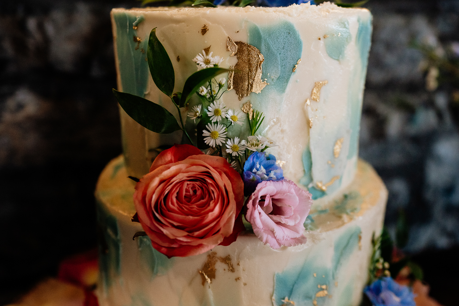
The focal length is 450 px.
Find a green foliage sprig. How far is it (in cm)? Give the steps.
Position in the image: (165, 85)
Edge pixels: (144, 126), (174, 72)
Size in pixels = sqrt((174 - 144)^2 + (126 - 72)^2) = 62 px
Actual size ≈ 3.7 cm
Depth = focal length * actual size / size in pixels = 450 * 3.7 / 62 = 26.9 cm
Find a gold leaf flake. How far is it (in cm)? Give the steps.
Position in the image: (246, 68)
Edge pixels: (241, 41), (249, 93)
Size in pixels = sqrt((249 - 241)^2 + (93 - 41)^2) = 53 px
Actual size ≈ 3.3 cm
Depth = focal length * actual size / size in pixels = 450 * 3.3 / 53 = 28.0 cm
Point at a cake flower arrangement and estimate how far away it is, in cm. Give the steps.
Position in the image: (210, 167)
Edge pixels: (150, 33), (273, 248)
Size in pixels = sqrt((273 - 150)^2 + (248 - 33)^2) = 248 px
Actual size ≈ 14.4 cm
Depth = focal length * actual size / size in pixels = 450 * 14.4 / 248 = 26.1 cm
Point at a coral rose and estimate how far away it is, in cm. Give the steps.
Position in the image: (189, 202)
Edge pixels: (160, 153), (215, 245)
Size in pixels = sqrt((215 - 160)^2 + (245 - 153)^2) = 107 px
Actual size ≈ 6.0 cm
Depth = focal length * actual size / size in pixels = 450 * 6.0 / 107 = 25.2 cm
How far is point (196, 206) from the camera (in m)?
0.25
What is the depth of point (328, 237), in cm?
30.0
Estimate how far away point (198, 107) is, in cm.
27.4
